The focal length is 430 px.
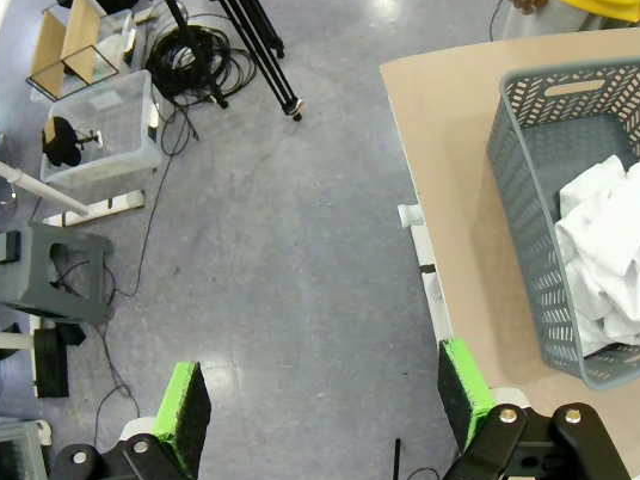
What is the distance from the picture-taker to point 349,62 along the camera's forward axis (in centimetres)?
152.6

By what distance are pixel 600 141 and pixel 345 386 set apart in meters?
1.051

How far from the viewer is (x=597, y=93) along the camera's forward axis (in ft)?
1.344

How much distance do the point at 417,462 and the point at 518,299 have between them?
99.3 cm

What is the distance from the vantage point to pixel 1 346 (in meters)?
1.289

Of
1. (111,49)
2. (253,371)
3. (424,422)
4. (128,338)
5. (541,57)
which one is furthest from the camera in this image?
(111,49)

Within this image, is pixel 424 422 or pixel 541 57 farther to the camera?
pixel 424 422

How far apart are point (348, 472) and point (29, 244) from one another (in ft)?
4.024

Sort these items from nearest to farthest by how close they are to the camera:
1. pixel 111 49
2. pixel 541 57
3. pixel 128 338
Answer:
pixel 541 57 → pixel 128 338 → pixel 111 49

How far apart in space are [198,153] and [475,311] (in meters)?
1.331

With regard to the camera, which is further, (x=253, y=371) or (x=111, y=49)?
(x=111, y=49)

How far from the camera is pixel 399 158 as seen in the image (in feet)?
4.619

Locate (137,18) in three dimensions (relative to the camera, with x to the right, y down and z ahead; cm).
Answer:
(-89.4, -107.3, 178.7)

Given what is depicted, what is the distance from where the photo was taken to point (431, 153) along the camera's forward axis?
1.613 feet

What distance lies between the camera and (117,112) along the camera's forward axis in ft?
5.455

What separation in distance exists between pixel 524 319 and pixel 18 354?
1965 mm

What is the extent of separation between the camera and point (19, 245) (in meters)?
1.141

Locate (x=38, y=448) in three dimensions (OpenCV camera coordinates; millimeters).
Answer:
(-1113, 825, 1308)

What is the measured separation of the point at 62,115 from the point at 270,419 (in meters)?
1.511

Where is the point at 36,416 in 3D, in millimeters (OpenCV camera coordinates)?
(-1219, 759, 1465)

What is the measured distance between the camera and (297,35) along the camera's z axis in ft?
5.241

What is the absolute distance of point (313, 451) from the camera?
126.2 centimetres

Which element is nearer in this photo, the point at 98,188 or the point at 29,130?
the point at 98,188
